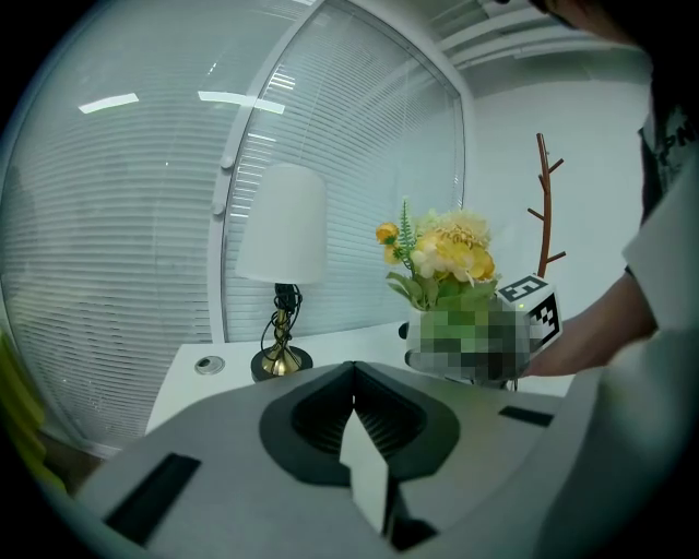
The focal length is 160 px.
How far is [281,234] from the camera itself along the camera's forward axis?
194 millimetres

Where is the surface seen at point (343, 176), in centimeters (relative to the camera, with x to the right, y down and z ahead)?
(-2.0, -29.9, 43.3)

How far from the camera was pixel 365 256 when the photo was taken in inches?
20.72

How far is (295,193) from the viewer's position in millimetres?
193

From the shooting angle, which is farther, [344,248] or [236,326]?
[344,248]

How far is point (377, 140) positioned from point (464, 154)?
0.733 metres

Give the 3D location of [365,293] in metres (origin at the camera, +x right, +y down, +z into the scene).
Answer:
(0.051, 0.049, 0.557)

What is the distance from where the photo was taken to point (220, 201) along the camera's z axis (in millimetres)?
280

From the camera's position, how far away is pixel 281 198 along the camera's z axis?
189 millimetres

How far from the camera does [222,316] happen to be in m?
0.332

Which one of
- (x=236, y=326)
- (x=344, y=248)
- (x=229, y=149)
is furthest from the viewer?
(x=344, y=248)

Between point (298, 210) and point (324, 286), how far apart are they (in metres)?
0.297

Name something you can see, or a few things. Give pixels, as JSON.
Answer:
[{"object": "branch-shaped wooden coat stand", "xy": [547, 210]}]

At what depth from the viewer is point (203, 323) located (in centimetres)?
31.4

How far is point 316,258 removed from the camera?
229 mm

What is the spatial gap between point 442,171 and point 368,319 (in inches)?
30.77

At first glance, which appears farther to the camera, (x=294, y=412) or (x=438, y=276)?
(x=438, y=276)

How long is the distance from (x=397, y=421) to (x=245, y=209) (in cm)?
44.1
